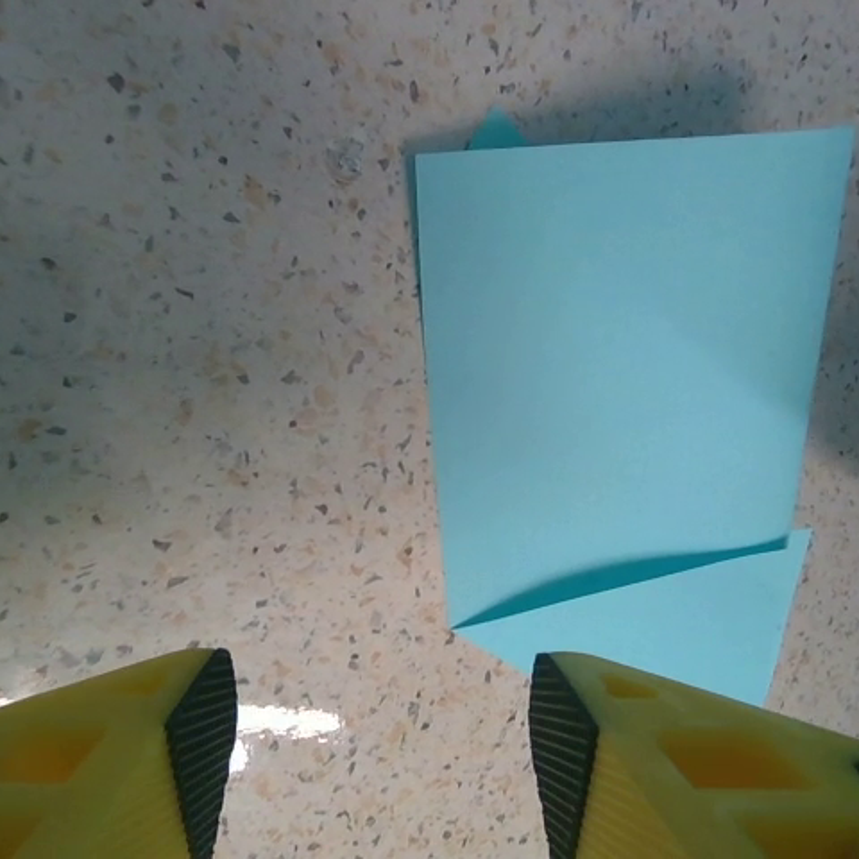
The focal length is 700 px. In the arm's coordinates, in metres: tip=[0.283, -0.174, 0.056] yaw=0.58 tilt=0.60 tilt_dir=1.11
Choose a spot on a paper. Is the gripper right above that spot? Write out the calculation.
Paper: pixel (625, 296)
Spot straight below the gripper: (259, 570)
Error right in the picture ~ 0.083 m
Error up in the picture ~ 0.051 m
Picture right, in the arm's axes = (cos(yaw), sin(yaw)) = (cos(0.58), sin(0.58)) = (0.836, 0.548)
Picture up, in the arm's axes = (-sin(yaw), cos(yaw)) = (-0.548, 0.836)
Move = error right * picture right + error up * picture up = 0.083 * (0.836, 0.548) + 0.051 * (-0.548, 0.836) = (0.041, 0.088) m
Target = tip + move = (0.283, -0.174) + (0.041, 0.088) = (0.324, -0.086) m
Distance to move = sqrt(0.041**2 + 0.088**2) = 0.097 m
Lined up (within 0.02 m)? 0.097 >= 0.02, so no
